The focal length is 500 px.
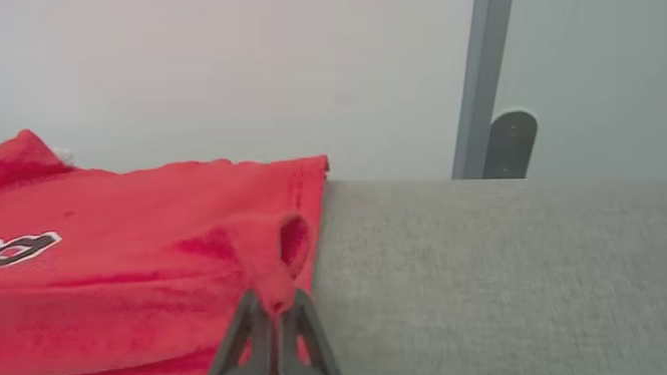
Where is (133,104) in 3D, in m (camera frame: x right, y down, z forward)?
(-0.190, -0.079, 0.459)

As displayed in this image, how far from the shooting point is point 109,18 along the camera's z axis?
0.407 m

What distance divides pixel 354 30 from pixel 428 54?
6.6cm

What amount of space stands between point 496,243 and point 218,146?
12.26 inches

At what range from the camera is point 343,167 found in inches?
19.91

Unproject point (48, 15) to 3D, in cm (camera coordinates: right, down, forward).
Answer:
(-24.3, -14.8, 40.4)

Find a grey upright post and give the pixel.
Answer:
(492, 15)

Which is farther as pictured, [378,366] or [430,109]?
[430,109]

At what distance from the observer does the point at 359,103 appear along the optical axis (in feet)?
1.507

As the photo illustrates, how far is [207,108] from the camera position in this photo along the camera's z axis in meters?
0.462

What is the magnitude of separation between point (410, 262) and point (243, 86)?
266 millimetres

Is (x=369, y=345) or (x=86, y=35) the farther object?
(x=86, y=35)

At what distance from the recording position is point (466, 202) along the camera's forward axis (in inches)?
11.17

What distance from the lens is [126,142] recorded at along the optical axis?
48.6 centimetres

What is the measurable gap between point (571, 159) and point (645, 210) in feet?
0.932

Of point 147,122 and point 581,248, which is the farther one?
point 147,122

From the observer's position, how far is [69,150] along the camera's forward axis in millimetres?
492

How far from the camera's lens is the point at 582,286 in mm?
235

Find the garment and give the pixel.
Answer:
(31, 327)
